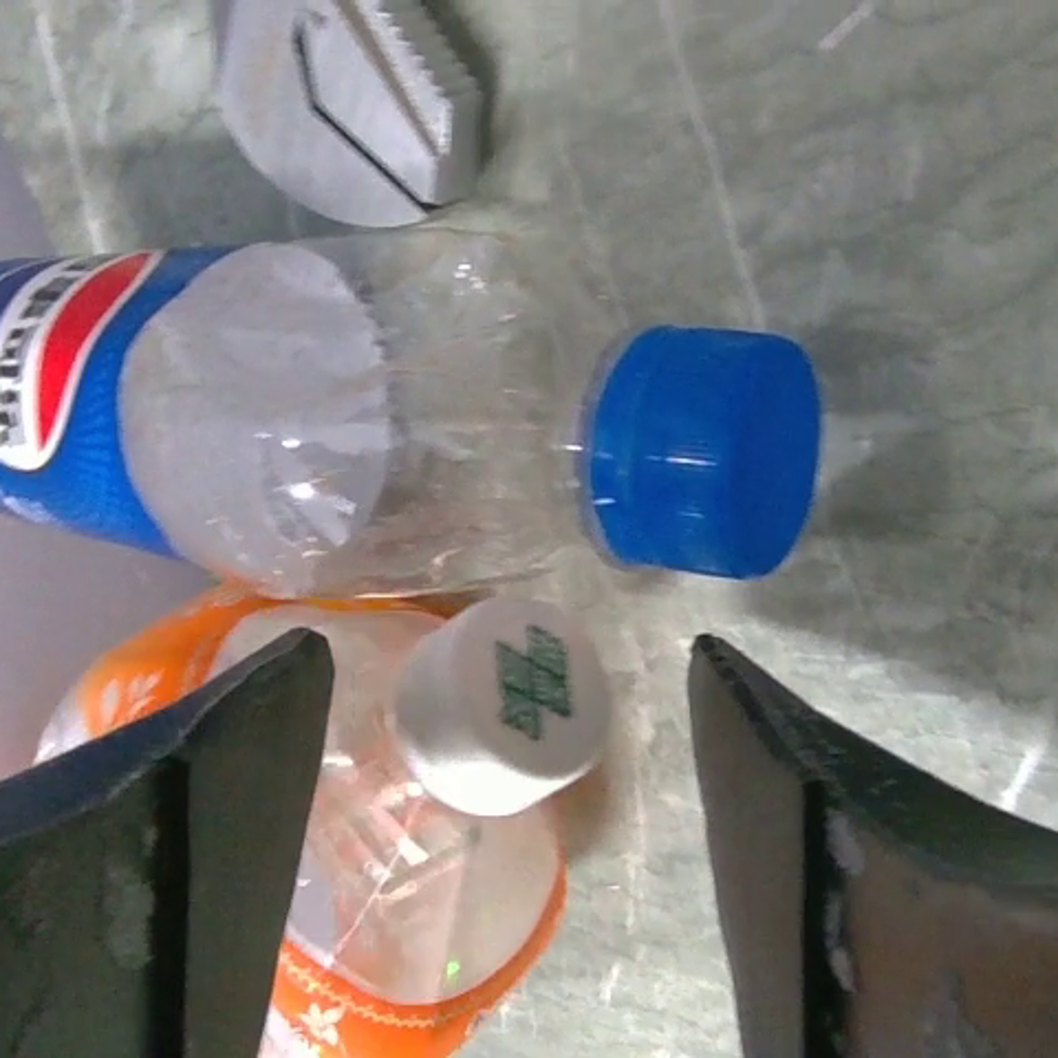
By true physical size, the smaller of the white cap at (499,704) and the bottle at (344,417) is the white cap.
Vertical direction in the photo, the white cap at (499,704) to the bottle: up.
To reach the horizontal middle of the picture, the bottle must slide right.
